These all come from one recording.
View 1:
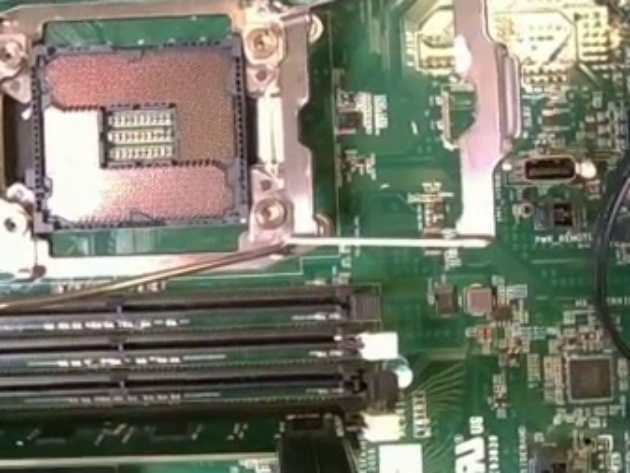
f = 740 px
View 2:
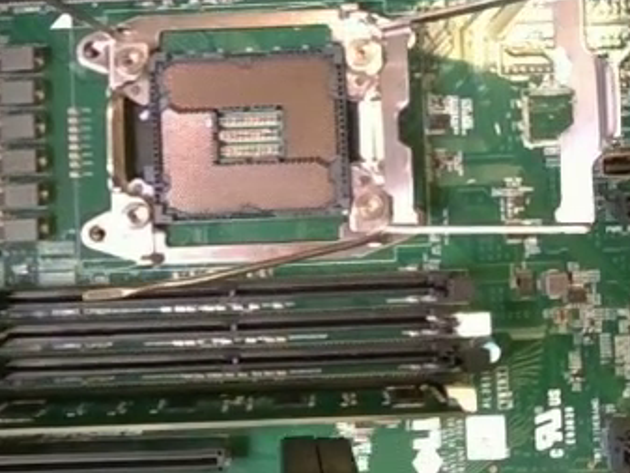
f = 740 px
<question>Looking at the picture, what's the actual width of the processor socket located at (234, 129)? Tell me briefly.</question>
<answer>Something like 5.7 centimetres.</answer>
